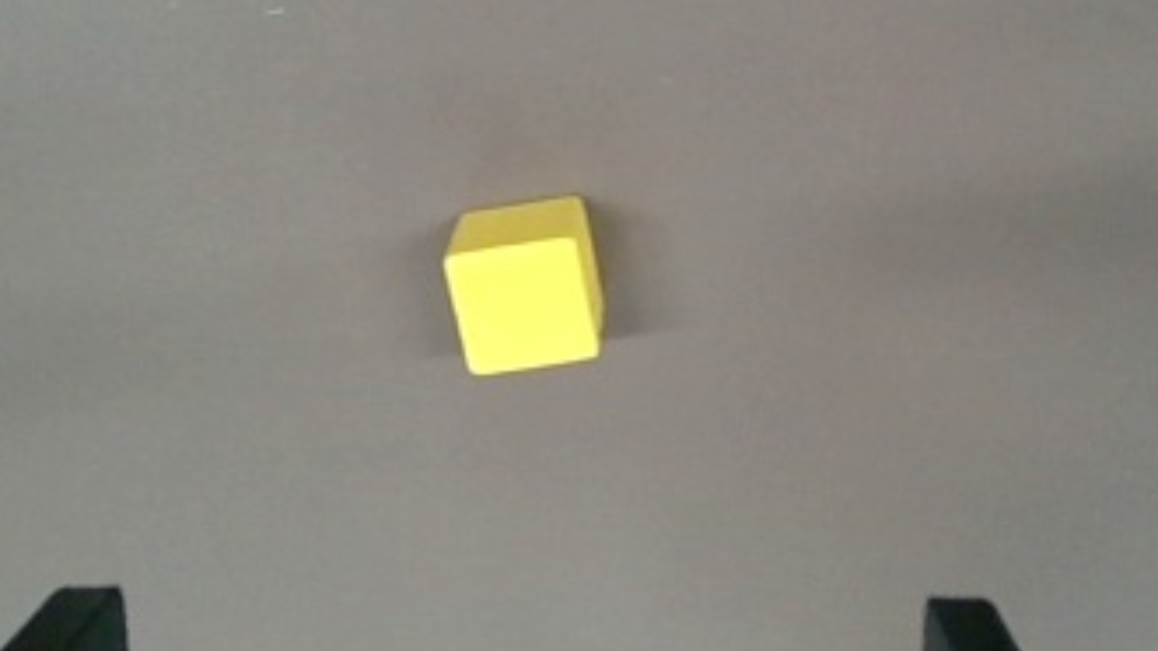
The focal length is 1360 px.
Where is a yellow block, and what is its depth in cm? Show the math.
Position in the image: (523, 257)
Endpoints: (453, 297), (594, 275)
Span in pixels = sqrt((594 - 453)**2 + (297 - 275)**2) = 143 px
Physical span ~ 5.2 cm
Depth = focal length * physical span / span in pixels = 1360 * 5.2 / 143 = 49.5 cm
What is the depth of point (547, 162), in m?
0.537
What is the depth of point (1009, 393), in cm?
56.0
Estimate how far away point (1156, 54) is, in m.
0.516
